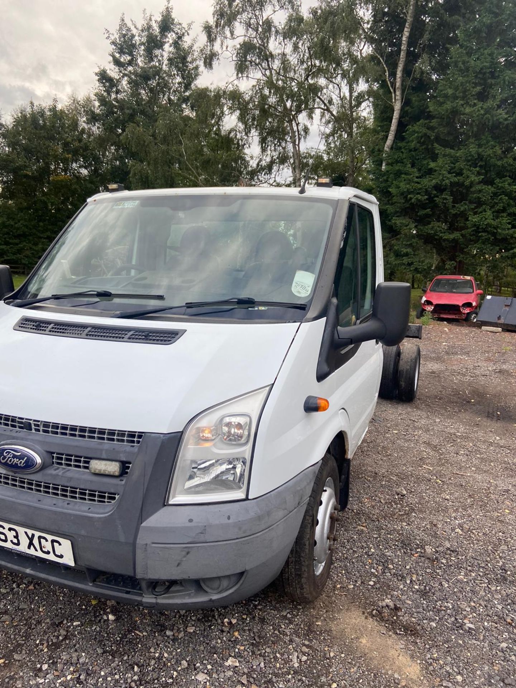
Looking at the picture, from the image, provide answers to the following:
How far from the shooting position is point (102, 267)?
3080 millimetres

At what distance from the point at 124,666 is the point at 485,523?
8.94ft

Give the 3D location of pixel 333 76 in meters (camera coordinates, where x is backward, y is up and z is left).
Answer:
(-23.66, 12.86, -3.61)

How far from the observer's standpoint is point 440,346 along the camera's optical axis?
38.2 ft

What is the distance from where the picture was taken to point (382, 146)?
24.1 meters

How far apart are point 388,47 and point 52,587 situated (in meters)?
27.2

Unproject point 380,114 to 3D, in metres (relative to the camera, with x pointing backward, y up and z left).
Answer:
(-24.89, 11.63, -6.22)

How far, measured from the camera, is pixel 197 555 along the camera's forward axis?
6.16 ft

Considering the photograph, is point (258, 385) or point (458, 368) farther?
point (458, 368)

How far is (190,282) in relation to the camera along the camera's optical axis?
8.99 feet

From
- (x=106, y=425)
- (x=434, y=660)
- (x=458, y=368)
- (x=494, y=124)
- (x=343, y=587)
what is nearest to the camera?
(x=106, y=425)

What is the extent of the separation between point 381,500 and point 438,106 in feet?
75.4

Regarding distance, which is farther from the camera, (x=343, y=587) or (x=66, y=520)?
(x=343, y=587)

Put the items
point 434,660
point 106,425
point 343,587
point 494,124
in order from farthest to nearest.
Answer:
point 494,124 > point 343,587 > point 434,660 > point 106,425

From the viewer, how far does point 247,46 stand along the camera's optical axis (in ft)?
79.9

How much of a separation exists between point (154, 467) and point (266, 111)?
25836 mm

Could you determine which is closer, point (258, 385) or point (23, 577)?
point (258, 385)

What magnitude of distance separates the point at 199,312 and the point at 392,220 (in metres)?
22.5

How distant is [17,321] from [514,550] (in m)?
3.44

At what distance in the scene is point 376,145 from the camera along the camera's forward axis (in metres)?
24.0

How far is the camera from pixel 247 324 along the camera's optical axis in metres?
2.34

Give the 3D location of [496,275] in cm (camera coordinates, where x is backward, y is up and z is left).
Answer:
(-2350, 327, -1141)

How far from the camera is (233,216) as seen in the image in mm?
3027
